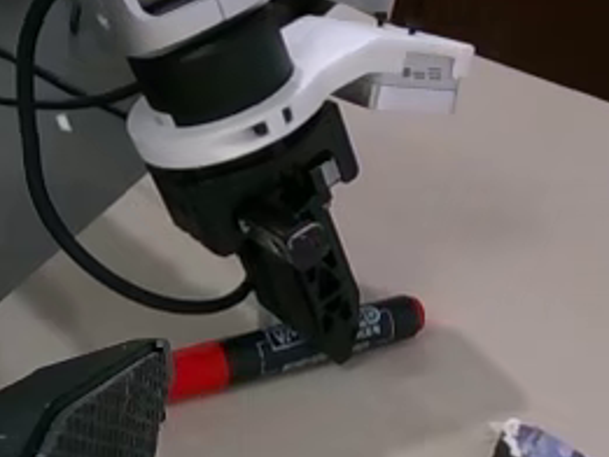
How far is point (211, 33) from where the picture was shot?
282mm

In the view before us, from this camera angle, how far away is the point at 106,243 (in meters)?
0.402

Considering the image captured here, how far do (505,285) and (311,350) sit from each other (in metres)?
0.120

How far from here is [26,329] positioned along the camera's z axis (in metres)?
0.353

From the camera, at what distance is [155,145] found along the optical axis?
0.292 metres

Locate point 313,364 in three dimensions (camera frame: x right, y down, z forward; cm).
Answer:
(0.4, 5.3, 36.0)

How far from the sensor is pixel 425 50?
322 millimetres

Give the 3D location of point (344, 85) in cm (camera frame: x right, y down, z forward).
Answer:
(1.4, -4.9, 32.1)

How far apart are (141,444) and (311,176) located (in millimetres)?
216

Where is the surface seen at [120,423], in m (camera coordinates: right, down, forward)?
(-0.017, 0.018, 0.087)

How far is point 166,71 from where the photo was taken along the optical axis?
0.282 metres

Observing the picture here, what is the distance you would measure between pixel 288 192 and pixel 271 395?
0.083m

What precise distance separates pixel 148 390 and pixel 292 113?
8.03 inches

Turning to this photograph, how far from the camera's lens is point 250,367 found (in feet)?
1.104

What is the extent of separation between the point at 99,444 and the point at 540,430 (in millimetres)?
273

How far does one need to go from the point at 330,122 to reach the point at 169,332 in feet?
0.360

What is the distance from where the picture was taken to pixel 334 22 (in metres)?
0.322

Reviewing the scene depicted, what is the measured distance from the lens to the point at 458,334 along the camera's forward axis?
1.281 feet
